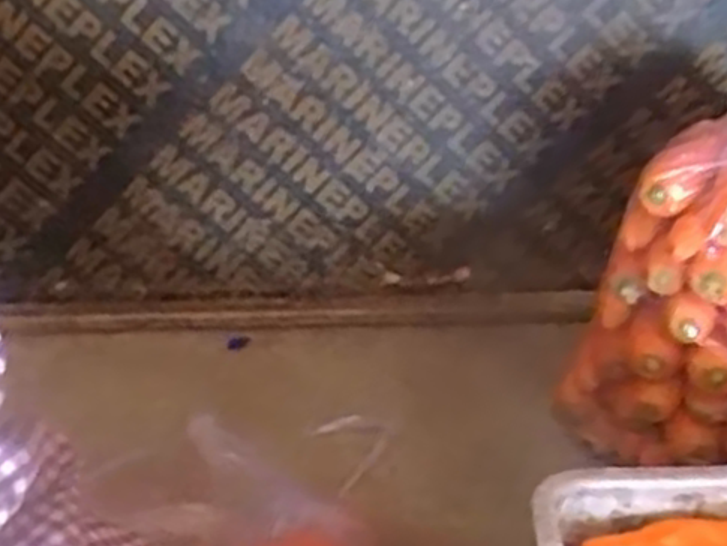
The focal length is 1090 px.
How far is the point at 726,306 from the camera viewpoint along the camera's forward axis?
78.7cm

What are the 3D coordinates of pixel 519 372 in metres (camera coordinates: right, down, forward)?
(0.154, 0.099, 1.073)

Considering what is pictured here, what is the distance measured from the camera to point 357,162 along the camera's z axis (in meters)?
1.120

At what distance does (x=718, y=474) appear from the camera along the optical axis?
0.642 meters

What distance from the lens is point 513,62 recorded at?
1.079m

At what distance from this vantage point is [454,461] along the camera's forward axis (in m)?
1.005

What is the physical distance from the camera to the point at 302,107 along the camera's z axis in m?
1.105

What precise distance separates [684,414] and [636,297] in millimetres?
101

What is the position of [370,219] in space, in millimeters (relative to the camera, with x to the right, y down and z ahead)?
(8, -55, 1137)

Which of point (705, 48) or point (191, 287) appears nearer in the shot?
point (705, 48)

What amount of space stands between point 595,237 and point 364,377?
11.17 inches

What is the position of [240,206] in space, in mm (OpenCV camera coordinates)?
(-128, -70, 1150)

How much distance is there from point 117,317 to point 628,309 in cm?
55.2

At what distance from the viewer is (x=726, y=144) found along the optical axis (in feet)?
2.584

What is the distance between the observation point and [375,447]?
0.999 m

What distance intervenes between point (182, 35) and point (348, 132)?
0.188 metres

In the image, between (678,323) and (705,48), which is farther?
(705,48)

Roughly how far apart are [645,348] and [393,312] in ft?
1.123

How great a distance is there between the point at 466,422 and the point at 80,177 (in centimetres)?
46.8

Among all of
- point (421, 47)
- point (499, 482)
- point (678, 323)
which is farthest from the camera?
point (421, 47)

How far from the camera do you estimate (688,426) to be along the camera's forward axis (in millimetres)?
858

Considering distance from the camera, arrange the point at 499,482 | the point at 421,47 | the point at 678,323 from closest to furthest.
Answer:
the point at 678,323, the point at 499,482, the point at 421,47
